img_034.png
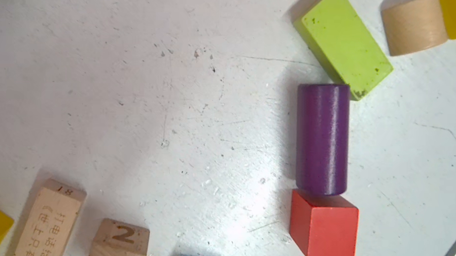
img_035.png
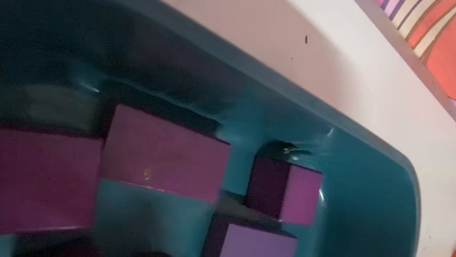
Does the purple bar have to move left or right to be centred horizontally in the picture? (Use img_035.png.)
right

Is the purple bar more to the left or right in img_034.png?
right

